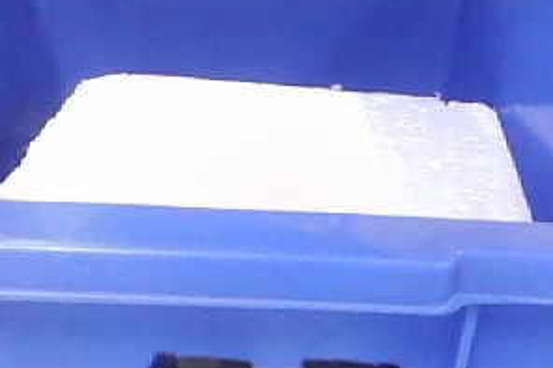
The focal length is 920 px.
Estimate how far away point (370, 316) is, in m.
0.24
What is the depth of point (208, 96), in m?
0.57
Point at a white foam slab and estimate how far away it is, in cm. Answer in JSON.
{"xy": [269, 150], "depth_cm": 48.6}
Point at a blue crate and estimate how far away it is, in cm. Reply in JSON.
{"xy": [232, 56], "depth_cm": 67.3}
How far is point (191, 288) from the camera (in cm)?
21.3
